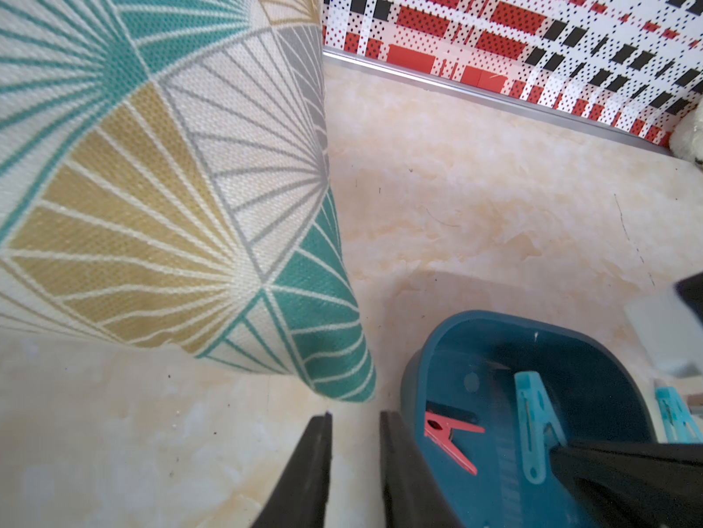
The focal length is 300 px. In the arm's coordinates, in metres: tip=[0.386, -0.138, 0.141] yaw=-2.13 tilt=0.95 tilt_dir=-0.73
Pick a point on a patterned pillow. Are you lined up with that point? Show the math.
Patterned pillow: at (131, 206)
Spot straight below the gripper: (310, 424)
Offset right in the picture ≈ -0.078 m
Offset up in the picture ≈ 0.060 m
Picture right, in the arm's axes = (cos(yaw), sin(yaw)) = (cos(-2.13), sin(-2.13)) = (-0.531, -0.848)
Picture up, in the arm's axes = (-sin(yaw), cos(yaw)) = (0.848, -0.531)
Move = offset right × picture right + offset up × picture up = -0.078 × (-0.531, -0.848) + 0.060 × (0.848, -0.531) = (0.092, 0.034) m
New position = tip + move = (0.386, -0.138) + (0.092, 0.034) = (0.478, -0.104) m
Length of the move = √(0.092² + 0.034²) = 0.098 m
Lined up (within 0.02 m)? 0.098 ≥ 0.02, so no
